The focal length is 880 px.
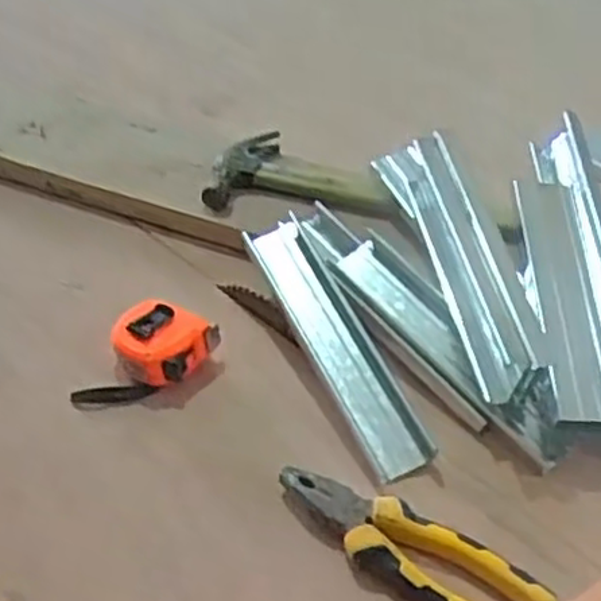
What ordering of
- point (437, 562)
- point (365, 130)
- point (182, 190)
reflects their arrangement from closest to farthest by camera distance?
1. point (437, 562)
2. point (182, 190)
3. point (365, 130)

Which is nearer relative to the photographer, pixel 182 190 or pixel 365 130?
pixel 182 190

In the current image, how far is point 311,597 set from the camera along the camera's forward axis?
565 mm

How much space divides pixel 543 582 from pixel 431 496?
0.094 m

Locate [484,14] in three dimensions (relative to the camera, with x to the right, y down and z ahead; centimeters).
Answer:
(23.9, -37.1, 115.8)

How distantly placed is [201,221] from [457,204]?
0.230 m

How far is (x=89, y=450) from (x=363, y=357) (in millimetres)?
211

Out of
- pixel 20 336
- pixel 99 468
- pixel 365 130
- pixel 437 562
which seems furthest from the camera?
pixel 365 130

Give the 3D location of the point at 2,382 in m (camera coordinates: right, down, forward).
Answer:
(-0.224, 0.062, 0.672)

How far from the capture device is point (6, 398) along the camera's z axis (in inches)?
26.03

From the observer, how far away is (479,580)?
0.556 meters

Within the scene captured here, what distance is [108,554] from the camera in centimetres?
58.5

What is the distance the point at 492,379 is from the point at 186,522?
0.235 m

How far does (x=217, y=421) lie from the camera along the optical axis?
65.9 centimetres

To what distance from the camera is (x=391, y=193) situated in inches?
30.27

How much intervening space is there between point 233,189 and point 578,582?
0.436 metres

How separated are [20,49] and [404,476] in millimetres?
678

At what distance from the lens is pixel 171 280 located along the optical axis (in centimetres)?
75.9

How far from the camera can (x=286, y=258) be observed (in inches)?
27.86

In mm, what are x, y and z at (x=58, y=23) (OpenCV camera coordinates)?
(-279, -319, 1054)

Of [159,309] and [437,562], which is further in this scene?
[159,309]

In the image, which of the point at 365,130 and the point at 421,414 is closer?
the point at 421,414

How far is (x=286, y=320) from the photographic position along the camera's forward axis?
706mm
